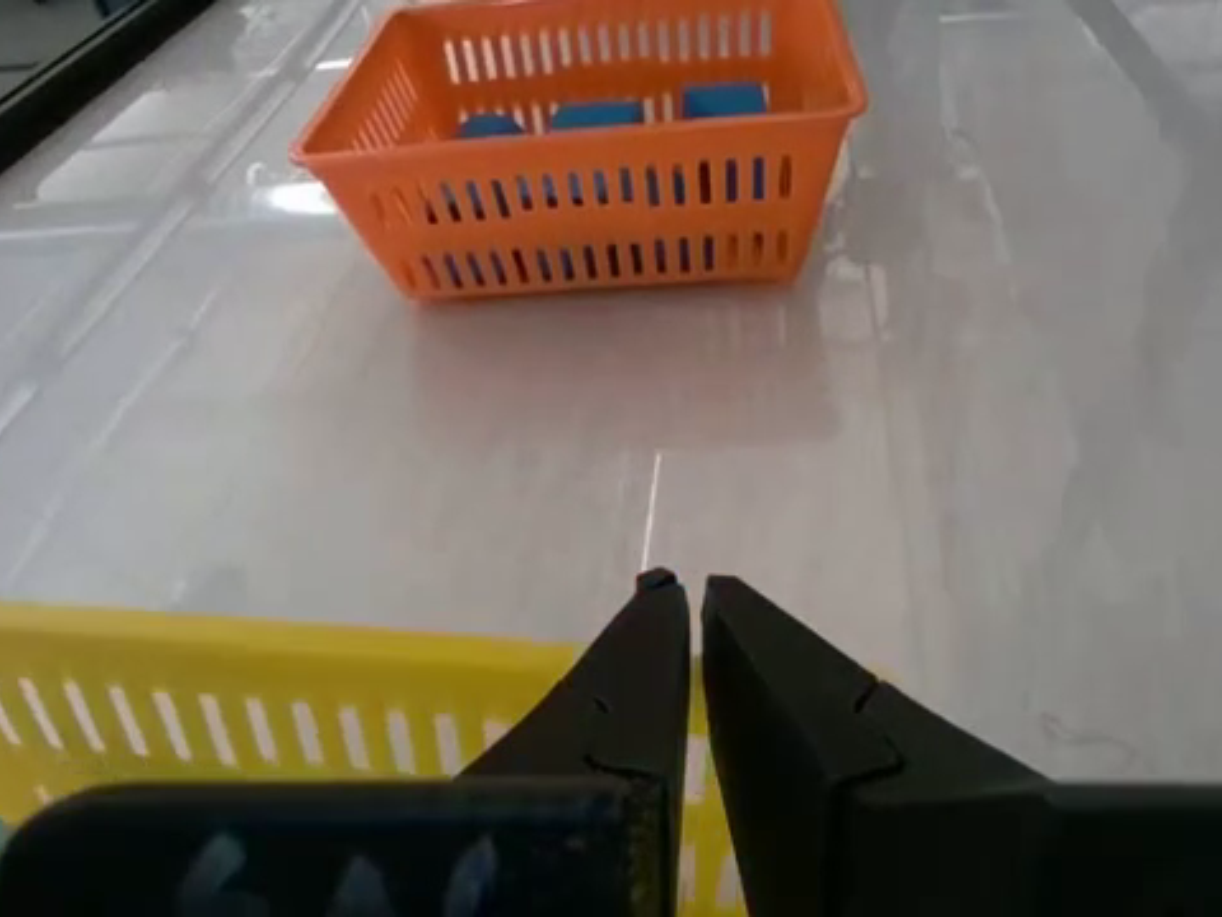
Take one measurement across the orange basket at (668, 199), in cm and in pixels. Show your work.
Real size ≈ 14.4 cm
Opposite edges: (293, 155), (840, 138)
Apparent size = √((840 - 293)² + (155 - 138)²) = 547 px
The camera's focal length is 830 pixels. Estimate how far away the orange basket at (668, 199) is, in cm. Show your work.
Depth = focal length × real size / apparent size = 830 × 14.4 / 547 = 21.9 cm
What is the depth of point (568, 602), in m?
0.186
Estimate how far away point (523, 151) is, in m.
0.213
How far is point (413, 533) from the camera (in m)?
0.204
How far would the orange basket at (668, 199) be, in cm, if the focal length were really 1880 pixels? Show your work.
Depth = focal length × real size / apparent size = 1880 × 14.4 / 547 = 49.5 cm
